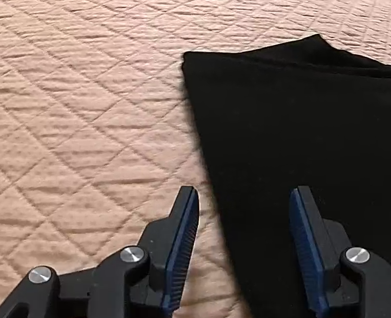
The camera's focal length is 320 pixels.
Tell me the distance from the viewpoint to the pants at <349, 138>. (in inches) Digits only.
7.0
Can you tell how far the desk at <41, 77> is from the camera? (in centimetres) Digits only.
20.5
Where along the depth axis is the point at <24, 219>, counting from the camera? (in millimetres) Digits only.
137
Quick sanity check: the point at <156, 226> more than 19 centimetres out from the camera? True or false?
False.
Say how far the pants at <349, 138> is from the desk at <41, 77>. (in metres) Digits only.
0.214
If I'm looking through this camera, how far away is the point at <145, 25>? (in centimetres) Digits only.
26.4
